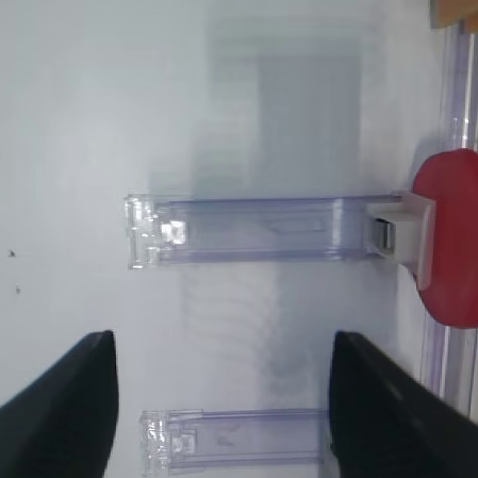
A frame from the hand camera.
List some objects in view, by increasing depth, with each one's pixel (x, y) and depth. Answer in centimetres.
white plastic clip: [402, 232]; 24.3 cm
clear plastic rail: [161, 230]; 28.0 cm
clear plastic rail: [172, 442]; 30.8 cm

